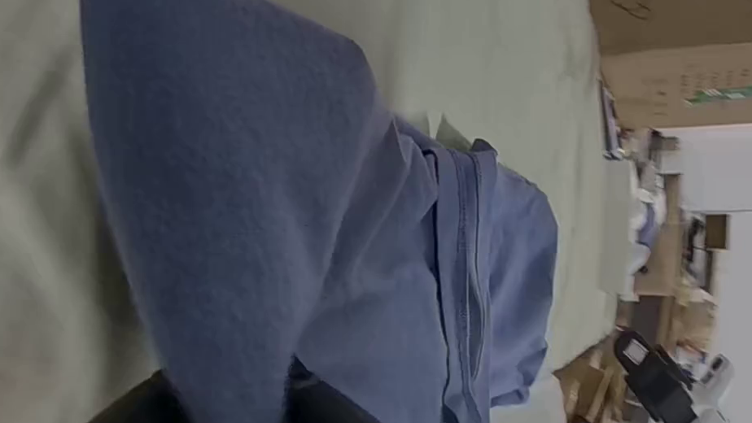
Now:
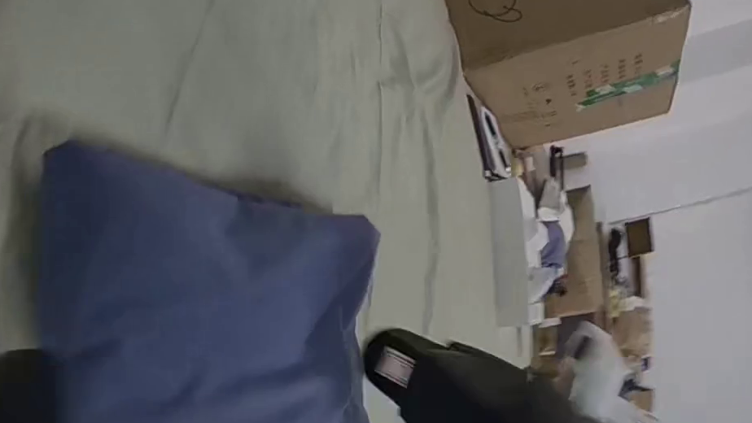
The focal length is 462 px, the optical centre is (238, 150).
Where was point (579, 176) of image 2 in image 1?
[672, 162]
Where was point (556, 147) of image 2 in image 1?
[657, 131]
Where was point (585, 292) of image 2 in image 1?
[662, 275]
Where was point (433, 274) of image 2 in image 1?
[570, 236]
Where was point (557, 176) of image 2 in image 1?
[654, 159]
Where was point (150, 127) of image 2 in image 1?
[470, 121]
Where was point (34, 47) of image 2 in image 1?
[426, 65]
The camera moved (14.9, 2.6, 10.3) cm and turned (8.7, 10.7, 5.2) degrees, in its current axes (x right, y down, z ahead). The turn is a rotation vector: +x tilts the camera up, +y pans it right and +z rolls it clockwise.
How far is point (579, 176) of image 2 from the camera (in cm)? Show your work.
Same point in image 1: (672, 162)
Lens distortion: too large to triangulate
Estimated depth ≈ 248.2 cm
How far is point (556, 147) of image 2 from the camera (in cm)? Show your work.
Same point in image 1: (657, 131)
Lens distortion: too large to triangulate
Estimated depth ≈ 154.8 cm
